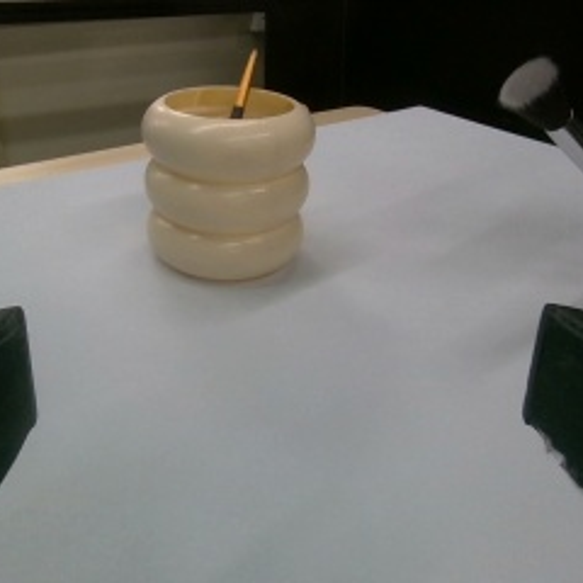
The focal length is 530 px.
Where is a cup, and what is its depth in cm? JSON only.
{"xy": [227, 176], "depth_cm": 28.6}
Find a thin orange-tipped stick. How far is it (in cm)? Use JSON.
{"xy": [248, 69], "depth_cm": 33.4}
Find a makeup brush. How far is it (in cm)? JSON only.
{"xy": [530, 95], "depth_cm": 24.3}
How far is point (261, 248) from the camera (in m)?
0.317
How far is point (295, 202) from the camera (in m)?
0.316
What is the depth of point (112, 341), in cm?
27.8
